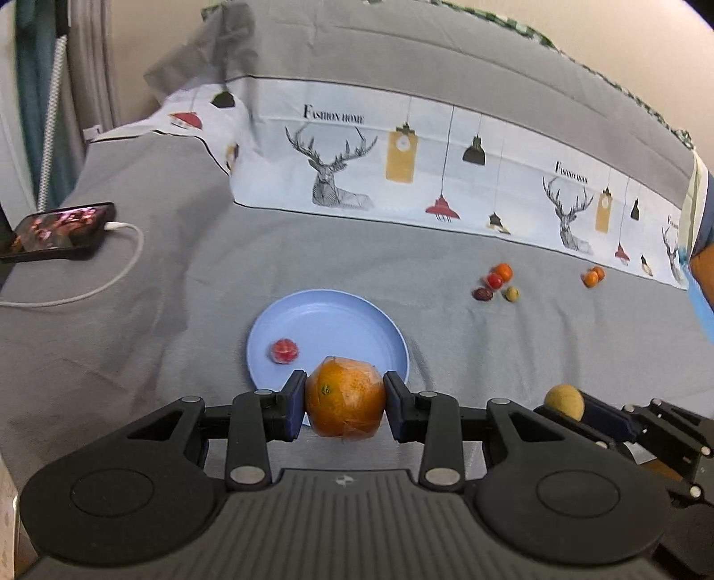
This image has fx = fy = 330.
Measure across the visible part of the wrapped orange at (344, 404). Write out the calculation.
True size ≈ 3.3 cm
Edges: (341, 438), (349, 358)
Size in pixels = √((349 − 341)² + (438 − 358)²) = 80 px
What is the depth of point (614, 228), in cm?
71.9
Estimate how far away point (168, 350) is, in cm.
36.3
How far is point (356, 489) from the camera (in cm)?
5.7
